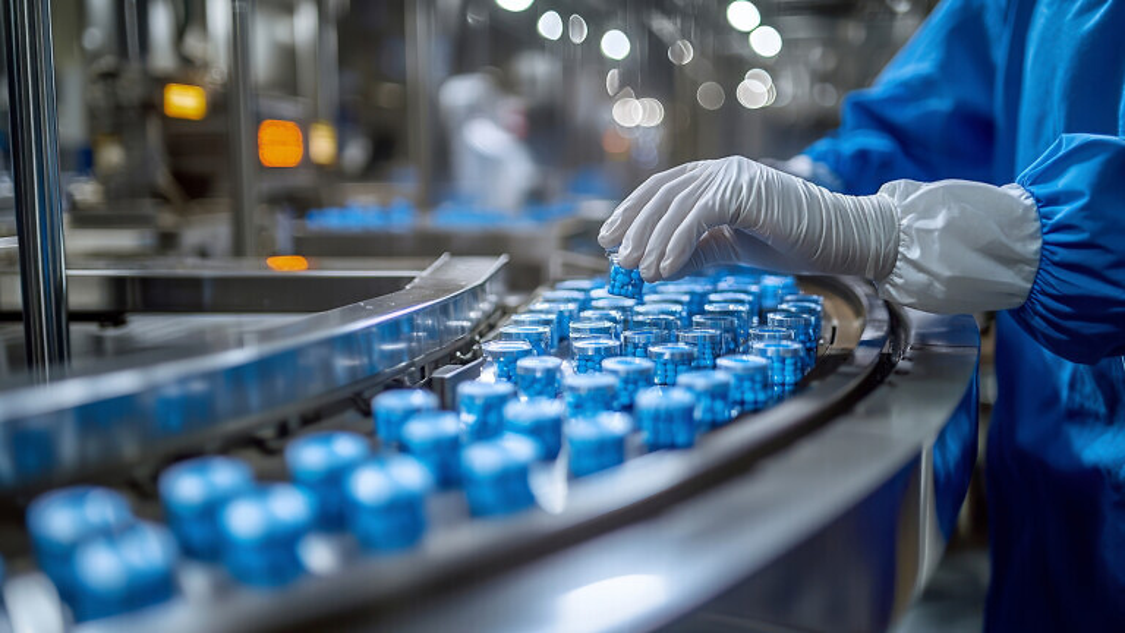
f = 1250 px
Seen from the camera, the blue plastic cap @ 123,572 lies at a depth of 423 millimeters.
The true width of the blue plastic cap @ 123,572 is 28 millimeters.
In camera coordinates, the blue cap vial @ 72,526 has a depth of 444 millimeters.
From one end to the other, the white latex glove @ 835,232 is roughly 250 millimeters.
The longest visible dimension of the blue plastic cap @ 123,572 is 41 millimeters.
